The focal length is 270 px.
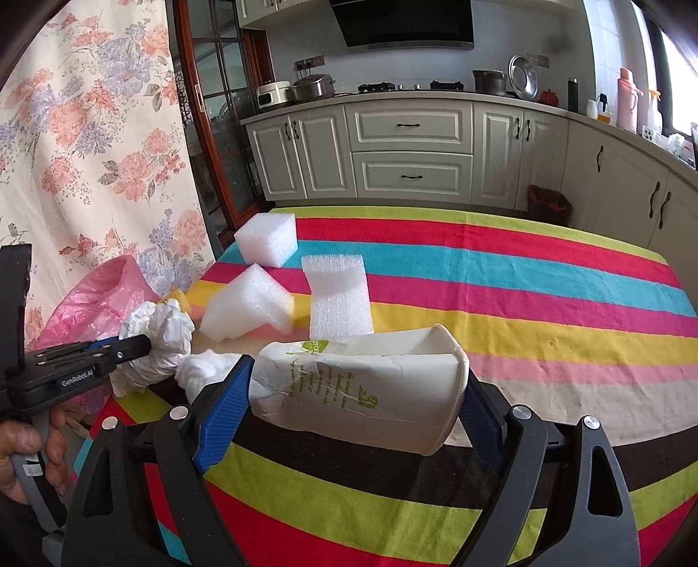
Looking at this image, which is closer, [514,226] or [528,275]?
[528,275]

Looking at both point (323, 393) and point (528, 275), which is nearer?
point (323, 393)

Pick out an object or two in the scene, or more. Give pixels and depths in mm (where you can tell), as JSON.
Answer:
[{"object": "crushed white paper cup", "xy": [358, 384], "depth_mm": 100}, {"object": "pink bag", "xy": [96, 301]}, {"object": "plastic bag", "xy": [157, 340], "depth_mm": 177}]

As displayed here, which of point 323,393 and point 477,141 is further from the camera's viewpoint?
point 477,141

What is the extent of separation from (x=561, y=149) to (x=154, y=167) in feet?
5.98

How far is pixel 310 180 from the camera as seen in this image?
1759 mm

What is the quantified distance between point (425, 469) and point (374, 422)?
90mm

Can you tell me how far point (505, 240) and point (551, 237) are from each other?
0.09 m

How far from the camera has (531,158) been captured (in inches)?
45.28

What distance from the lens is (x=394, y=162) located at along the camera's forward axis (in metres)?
1.49

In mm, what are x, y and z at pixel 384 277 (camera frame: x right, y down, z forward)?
(38, -12, 299)

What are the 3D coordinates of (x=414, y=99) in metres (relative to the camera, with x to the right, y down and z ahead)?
(0.354, -1.041, 1.187)

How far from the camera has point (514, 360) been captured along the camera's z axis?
0.19m

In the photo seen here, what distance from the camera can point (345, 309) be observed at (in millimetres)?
224

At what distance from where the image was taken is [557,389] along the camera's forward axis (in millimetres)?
162

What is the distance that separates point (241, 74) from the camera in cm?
156.5

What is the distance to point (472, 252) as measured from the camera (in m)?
0.31

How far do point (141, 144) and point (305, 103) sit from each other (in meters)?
1.29
